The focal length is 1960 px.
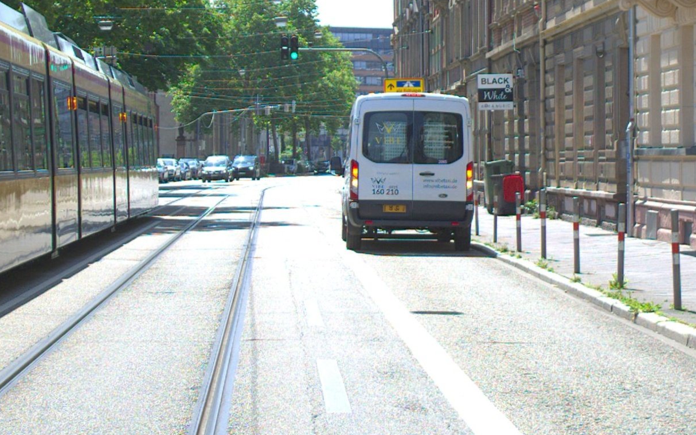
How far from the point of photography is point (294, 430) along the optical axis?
1101cm

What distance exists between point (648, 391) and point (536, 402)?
1.12 m

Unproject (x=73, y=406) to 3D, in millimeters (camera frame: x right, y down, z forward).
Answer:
(-1697, 1163, 12159)

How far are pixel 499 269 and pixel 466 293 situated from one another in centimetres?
480

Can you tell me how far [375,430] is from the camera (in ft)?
36.3

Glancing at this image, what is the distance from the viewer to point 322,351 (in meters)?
15.5

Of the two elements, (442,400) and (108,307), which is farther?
(108,307)

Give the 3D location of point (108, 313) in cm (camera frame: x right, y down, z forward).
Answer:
(-237, 94, 1943)

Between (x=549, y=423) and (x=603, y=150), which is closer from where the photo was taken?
(x=549, y=423)

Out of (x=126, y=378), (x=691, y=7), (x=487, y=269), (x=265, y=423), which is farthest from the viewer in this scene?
(x=691, y=7)

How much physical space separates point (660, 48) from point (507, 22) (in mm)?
21738

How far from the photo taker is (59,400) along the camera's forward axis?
12.5 meters

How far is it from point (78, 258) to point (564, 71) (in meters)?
18.4

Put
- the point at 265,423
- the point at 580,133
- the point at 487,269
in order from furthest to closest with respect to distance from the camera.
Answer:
1. the point at 580,133
2. the point at 487,269
3. the point at 265,423

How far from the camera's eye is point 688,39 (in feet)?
100

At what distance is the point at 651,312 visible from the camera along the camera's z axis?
60.5ft

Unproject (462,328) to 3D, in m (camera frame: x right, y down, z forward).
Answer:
(1.01, 0.98, 17.38)

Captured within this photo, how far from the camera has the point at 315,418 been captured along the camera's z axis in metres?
11.5

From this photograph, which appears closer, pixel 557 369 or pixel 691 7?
pixel 557 369

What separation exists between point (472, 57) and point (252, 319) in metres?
49.4

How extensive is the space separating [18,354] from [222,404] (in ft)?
11.3

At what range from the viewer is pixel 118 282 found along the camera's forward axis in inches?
943

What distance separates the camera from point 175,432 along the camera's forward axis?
10894mm
